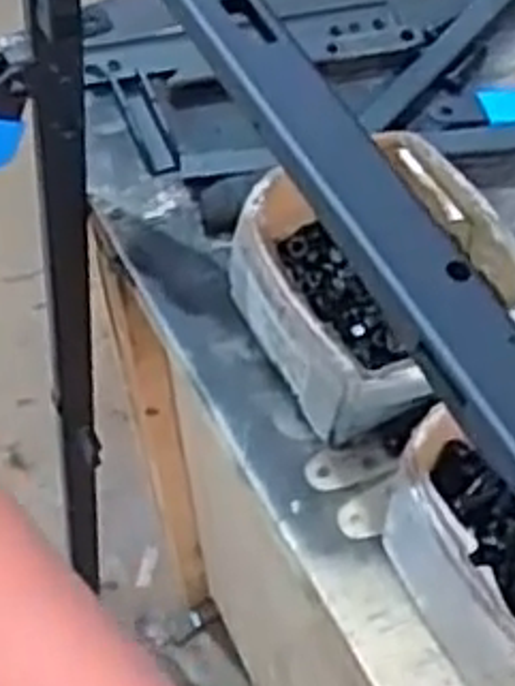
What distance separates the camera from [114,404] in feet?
5.43

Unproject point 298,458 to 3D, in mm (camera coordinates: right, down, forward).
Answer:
(24, 67, 727)

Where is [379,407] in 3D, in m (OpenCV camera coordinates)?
(0.068, 0.035, 0.681)

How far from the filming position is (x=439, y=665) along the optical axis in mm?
662

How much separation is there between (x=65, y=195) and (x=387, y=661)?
36.4 centimetres

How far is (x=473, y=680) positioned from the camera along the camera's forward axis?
648 mm

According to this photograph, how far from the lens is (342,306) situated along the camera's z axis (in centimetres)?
74.2

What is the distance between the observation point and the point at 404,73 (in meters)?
0.87

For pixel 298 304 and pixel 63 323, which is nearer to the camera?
pixel 298 304

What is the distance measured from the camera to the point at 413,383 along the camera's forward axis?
66.3 centimetres

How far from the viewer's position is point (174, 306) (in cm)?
78.1

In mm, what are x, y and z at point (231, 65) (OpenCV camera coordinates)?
(-10, -104, 450)

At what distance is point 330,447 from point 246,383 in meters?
0.07

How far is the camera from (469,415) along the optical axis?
1.237ft

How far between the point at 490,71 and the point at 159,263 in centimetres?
28.5

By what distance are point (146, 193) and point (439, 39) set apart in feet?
0.81

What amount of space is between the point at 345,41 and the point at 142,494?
2.781 ft

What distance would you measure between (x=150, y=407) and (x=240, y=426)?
26.9 cm

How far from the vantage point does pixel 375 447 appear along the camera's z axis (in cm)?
72.1

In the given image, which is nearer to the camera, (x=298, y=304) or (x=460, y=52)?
(x=298, y=304)
